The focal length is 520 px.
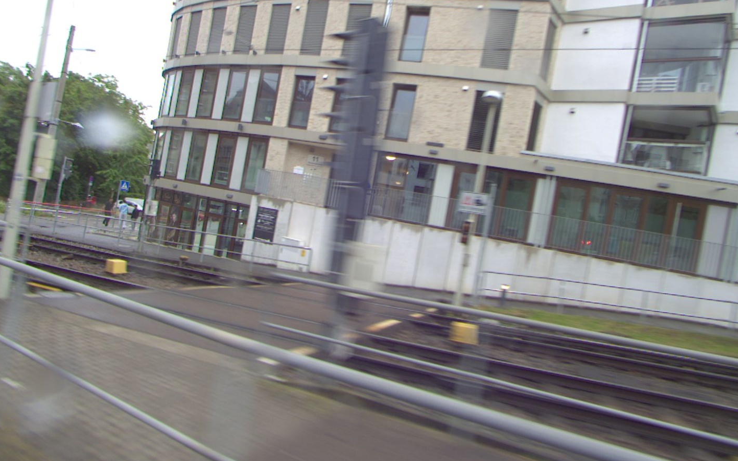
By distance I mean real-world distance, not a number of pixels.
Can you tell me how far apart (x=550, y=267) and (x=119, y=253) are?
45.2 ft

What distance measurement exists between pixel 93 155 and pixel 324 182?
42.3m

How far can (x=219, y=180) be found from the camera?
22.9m

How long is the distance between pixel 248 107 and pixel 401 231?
968 cm

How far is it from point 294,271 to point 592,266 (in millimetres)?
9526

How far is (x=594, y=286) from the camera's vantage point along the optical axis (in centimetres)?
1533

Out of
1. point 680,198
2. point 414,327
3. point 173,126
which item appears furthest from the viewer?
point 173,126

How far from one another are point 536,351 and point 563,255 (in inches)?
281

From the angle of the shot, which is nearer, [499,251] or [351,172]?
[351,172]

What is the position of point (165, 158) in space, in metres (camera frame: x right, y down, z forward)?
(-10.01, -3.37, 24.92)

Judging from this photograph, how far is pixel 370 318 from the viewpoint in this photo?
9.51 meters

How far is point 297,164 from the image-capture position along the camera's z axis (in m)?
21.3

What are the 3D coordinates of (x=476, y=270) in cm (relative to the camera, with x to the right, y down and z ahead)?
(330, 120, 1614)

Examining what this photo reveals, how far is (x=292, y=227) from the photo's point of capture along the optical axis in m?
18.5

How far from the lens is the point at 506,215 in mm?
18226

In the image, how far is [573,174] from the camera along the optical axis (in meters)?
17.5

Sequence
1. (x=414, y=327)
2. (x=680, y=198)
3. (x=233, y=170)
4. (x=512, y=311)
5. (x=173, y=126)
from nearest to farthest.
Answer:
(x=414, y=327), (x=512, y=311), (x=680, y=198), (x=233, y=170), (x=173, y=126)

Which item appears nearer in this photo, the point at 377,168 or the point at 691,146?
the point at 377,168

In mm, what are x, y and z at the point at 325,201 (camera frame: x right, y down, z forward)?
(-1825, -1158, 21271)

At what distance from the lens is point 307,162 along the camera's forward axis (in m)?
21.3

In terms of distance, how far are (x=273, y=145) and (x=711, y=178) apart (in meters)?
15.6

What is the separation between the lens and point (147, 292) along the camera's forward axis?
9713mm

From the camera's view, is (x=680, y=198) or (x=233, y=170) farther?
(x=233, y=170)
